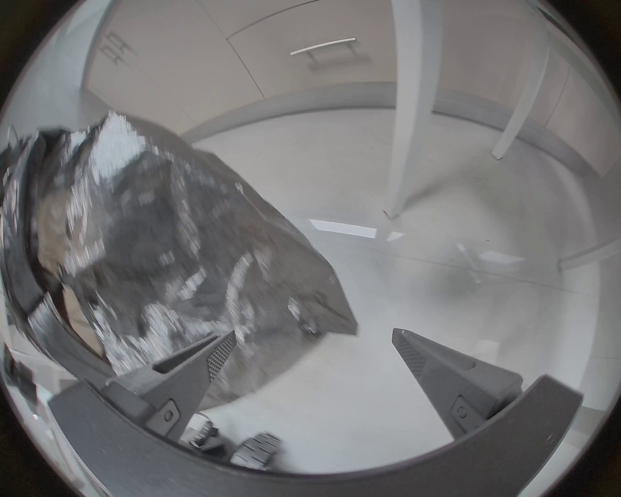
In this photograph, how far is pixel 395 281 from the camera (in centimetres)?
28.1

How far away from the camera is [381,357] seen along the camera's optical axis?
0.25 meters

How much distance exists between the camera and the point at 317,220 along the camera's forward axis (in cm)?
36.0

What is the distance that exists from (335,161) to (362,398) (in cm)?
51.5

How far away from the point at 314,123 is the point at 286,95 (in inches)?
5.03

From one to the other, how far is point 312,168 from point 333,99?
0.896 ft

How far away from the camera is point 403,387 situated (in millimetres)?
222

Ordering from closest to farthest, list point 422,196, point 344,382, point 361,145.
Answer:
point 344,382
point 422,196
point 361,145

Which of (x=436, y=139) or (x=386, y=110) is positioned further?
(x=386, y=110)

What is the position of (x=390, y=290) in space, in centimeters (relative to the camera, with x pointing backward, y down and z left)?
(-28.0, 7.4, -14.3)

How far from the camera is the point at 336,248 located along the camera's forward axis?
0.33 meters

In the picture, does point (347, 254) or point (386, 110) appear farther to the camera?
point (386, 110)

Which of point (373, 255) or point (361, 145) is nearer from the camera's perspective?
point (373, 255)

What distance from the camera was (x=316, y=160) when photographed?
407 millimetres

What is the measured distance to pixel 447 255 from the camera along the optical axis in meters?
0.26

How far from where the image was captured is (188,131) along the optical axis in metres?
0.59

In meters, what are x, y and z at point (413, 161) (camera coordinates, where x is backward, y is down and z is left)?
(-0.169, -0.105, -0.125)

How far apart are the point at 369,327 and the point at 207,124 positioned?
933 mm

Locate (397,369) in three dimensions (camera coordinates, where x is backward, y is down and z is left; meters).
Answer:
(-0.236, 0.213, -0.154)

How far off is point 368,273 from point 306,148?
14.68 inches

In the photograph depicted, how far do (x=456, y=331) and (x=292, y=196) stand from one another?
0.45 metres

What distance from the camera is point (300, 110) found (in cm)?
48.8

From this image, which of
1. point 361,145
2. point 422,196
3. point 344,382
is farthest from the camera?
point 361,145
